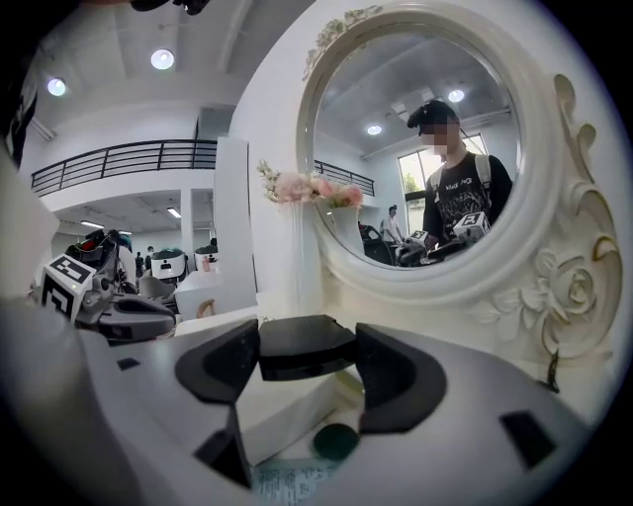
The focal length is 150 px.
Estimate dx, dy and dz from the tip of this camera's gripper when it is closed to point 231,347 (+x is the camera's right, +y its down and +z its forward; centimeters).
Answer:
(-3.1, -0.7, -4.5)

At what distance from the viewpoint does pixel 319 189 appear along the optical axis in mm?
279

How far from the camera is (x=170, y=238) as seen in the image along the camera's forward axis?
2.629 m

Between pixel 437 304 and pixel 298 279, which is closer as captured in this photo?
pixel 437 304

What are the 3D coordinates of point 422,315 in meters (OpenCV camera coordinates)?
(0.165, 0.091, 0.179)

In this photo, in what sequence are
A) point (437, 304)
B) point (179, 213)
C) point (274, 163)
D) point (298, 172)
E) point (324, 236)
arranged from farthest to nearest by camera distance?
point (179, 213)
point (274, 163)
point (298, 172)
point (324, 236)
point (437, 304)

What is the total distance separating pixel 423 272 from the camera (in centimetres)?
17.6

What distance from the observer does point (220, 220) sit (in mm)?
963

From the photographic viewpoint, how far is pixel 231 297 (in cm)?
102.4

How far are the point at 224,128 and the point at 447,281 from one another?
4850 millimetres

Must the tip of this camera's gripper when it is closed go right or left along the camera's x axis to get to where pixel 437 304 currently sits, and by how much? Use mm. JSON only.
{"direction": "right", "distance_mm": 175}

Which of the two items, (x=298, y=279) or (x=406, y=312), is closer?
(x=406, y=312)

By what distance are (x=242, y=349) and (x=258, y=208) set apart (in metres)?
0.902

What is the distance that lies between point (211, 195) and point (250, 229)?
9.191ft

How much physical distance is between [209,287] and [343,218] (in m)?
1.029

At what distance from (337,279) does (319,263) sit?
2.05 inches

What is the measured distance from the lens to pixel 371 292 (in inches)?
9.50

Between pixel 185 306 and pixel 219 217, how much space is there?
0.679 metres

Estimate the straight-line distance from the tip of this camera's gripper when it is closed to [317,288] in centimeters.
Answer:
20.3

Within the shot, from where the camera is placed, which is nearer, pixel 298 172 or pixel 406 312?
pixel 406 312

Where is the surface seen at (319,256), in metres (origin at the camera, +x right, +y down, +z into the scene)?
(0.023, 0.007, 0.331)

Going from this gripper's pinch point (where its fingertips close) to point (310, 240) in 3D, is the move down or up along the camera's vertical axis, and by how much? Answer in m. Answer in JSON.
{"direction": "up", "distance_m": 0.079}

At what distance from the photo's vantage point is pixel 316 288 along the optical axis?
305 millimetres

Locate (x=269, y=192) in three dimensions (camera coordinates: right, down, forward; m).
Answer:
(-0.090, -0.137, 0.315)

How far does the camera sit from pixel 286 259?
0.979 ft

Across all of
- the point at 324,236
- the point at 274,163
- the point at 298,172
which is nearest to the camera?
the point at 324,236

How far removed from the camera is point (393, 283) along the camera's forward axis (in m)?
0.207
